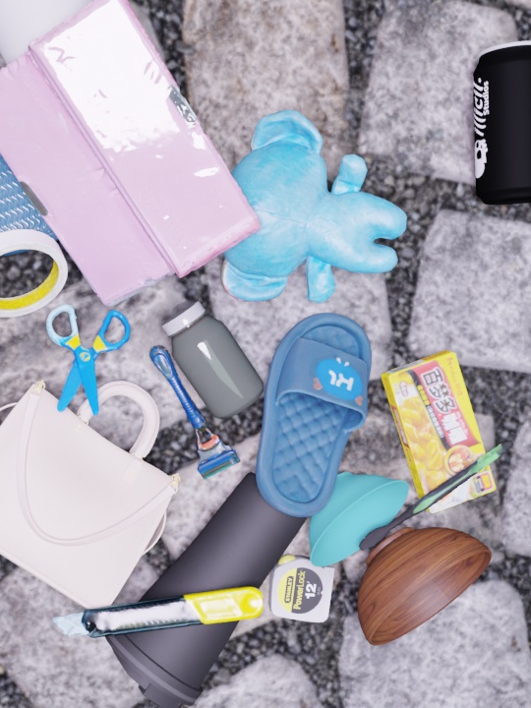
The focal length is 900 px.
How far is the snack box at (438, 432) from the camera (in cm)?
92.3
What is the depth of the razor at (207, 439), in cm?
88.7
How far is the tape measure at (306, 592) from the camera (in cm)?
91.5
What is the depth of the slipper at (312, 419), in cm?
85.8
